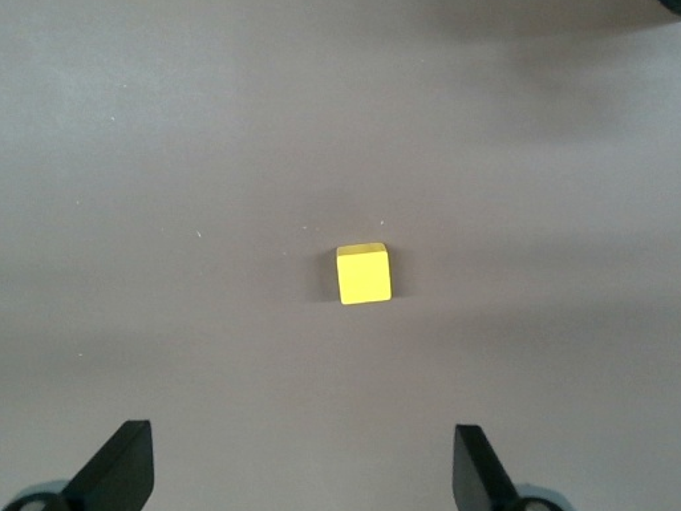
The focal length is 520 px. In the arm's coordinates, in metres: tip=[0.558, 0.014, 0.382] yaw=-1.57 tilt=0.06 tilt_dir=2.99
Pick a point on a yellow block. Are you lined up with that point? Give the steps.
Yellow block: pixel (363, 262)
Going straight down, the gripper lands at: (331, 243)
Error right in the image ≈ 0.031 m
Error up in the image ≈ -0.010 m
Image right, in the arm's axes = (cos(yaw), sin(yaw)) = (cos(-1.57), sin(-1.57)) = (0.001, -1.000)
Image up, in the arm's axes = (-sin(yaw), cos(yaw)) = (1.000, 0.001)
Move = error right × image right + error up × image up = 0.031 × (0.001, -1.000) + (-0.010) × (1.000, 0.001) = (-0.010, -0.031) m
Goal = tip + move = (0.558, 0.014) + (-0.010, -0.031) = (0.548, -0.017) m
Distance to move = √((-0.010)² + (-0.031)²) = 0.033 m
Lined up (within 0.02 m)? 0.033 ≥ 0.02, so no
